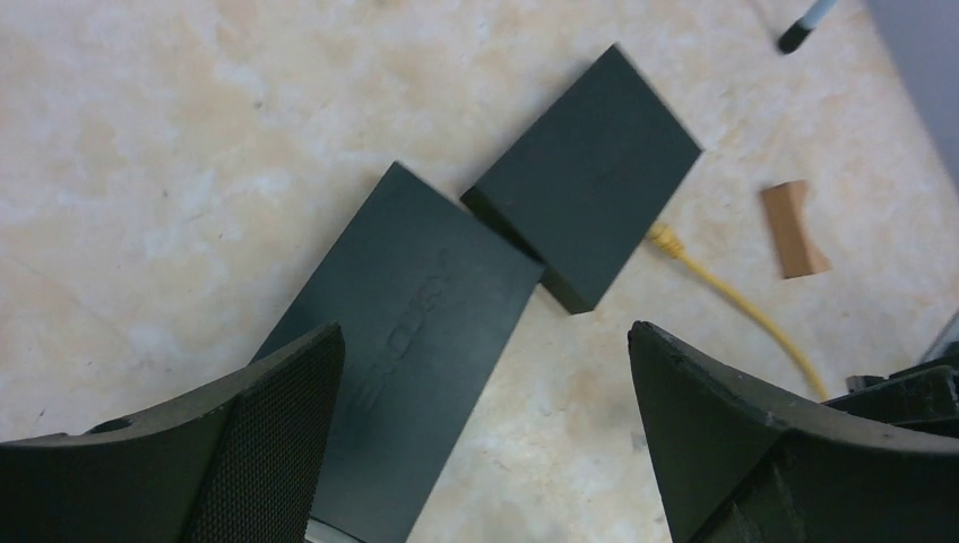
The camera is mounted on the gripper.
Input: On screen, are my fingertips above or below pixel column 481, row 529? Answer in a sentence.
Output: In the 2D image, the fingertips are above pixel column 481, row 529.
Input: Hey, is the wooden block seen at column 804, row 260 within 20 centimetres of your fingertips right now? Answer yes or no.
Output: no
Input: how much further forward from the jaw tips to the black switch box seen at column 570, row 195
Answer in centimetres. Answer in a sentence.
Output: In the pointing direction, the distance still to close between the jaws and the black switch box seen at column 570, row 195 is 14.1 centimetres.
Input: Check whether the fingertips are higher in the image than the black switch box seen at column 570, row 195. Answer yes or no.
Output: No.
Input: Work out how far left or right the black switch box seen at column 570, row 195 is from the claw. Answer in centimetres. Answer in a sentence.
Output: With respect to the gripper tips, the lateral displacement of the black switch box seen at column 570, row 195 is 4.9 centimetres to the right.
